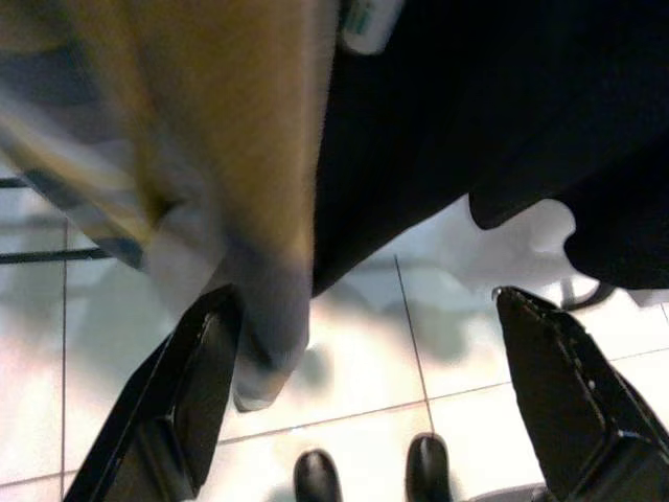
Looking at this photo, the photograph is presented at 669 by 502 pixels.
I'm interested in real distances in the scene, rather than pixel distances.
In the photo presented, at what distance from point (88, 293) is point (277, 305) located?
25.65 inches

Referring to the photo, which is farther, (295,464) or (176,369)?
(295,464)

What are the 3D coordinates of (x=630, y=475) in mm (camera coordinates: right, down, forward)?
(49, 38, 70)

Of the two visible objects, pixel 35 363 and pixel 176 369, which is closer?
pixel 176 369

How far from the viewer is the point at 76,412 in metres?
0.592

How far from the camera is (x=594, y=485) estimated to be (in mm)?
73

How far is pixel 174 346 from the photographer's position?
3.16 inches

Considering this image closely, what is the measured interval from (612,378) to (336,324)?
0.642 metres

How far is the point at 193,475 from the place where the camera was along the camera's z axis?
0.078 metres

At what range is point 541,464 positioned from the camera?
8.5 cm

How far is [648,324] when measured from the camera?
842mm

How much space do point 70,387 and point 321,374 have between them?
0.361m

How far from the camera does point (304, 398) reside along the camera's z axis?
656mm

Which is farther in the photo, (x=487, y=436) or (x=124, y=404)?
(x=487, y=436)

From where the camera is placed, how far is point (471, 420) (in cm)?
70.7

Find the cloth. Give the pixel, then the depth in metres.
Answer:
(240, 187), 0.079 metres

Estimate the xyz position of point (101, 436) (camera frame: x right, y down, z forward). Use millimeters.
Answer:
(-37, 29, 66)

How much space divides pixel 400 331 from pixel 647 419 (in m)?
0.671
